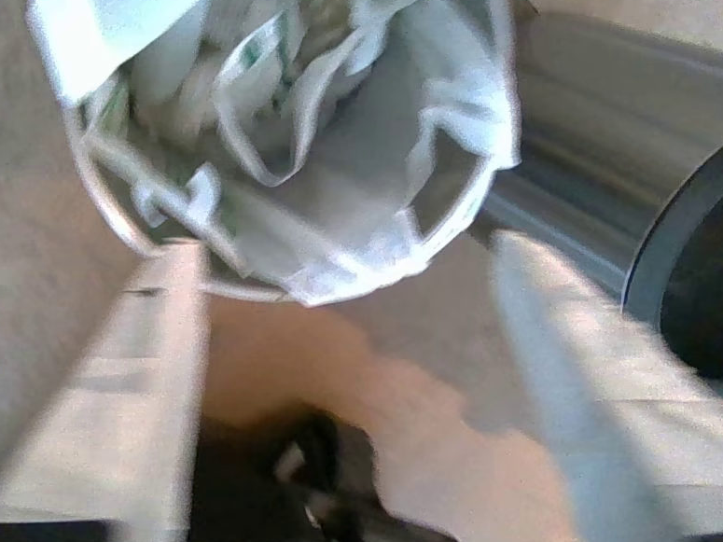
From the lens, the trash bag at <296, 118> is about thirty-one centimetres away.
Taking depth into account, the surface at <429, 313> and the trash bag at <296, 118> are forty-five centimetres apart.
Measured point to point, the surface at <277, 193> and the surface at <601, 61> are twenty-nine centimetres apart.
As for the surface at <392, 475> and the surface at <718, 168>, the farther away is the surface at <392, 475>.
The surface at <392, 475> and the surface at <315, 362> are twenty-three centimetres apart.
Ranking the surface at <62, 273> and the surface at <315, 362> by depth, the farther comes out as the surface at <315, 362>.
